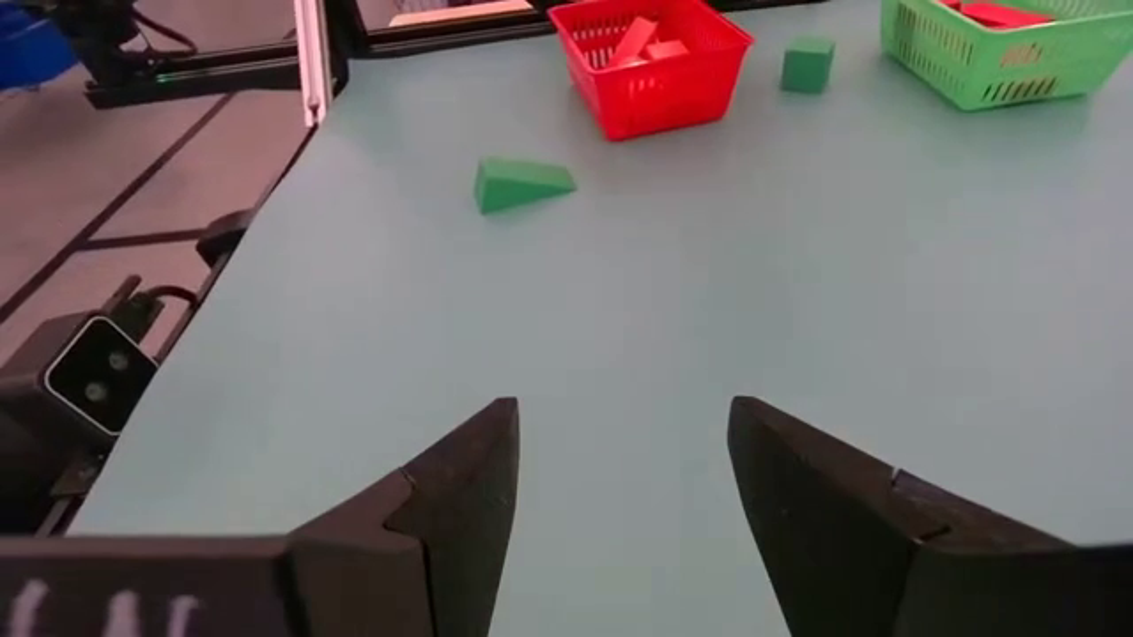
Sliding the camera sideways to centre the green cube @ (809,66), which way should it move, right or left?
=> Right
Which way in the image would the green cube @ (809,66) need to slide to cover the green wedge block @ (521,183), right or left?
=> Left
